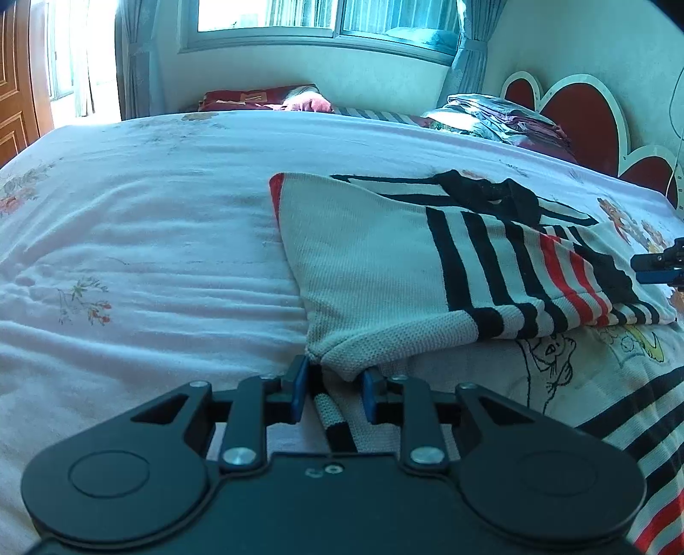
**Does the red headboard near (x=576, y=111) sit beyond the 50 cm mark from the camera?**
yes

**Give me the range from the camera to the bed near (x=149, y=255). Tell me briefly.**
The distance between the lens and the bed near (x=149, y=255) is 20.7 cm.

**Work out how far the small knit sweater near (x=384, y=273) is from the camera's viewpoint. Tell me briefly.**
Looking through the camera, the small knit sweater near (x=384, y=273) is about 19.9 cm away.

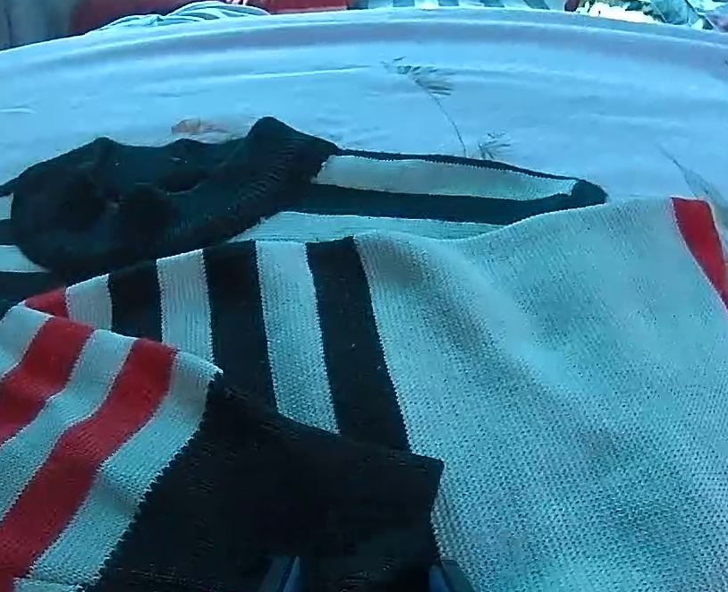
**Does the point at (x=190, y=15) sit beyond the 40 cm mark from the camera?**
yes

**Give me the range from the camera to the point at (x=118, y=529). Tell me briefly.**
The distance between the lens and the point at (x=118, y=529) is 16.1 cm.

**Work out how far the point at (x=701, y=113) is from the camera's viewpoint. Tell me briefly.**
Looking through the camera, the point at (x=701, y=113) is about 36.0 cm away.

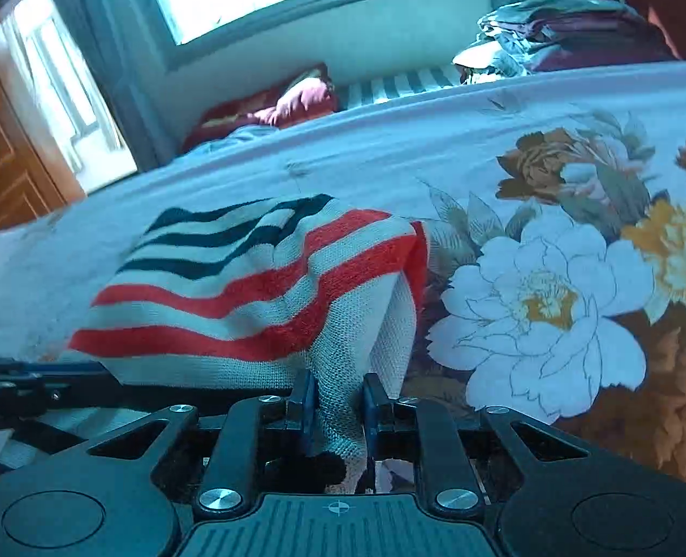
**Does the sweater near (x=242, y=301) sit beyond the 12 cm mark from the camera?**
yes

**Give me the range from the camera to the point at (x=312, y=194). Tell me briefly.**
The distance between the lens and the point at (x=312, y=194) is 36.4 cm.

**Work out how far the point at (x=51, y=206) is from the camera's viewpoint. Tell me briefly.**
Looking through the camera, the point at (x=51, y=206) is about 213.4 cm away.

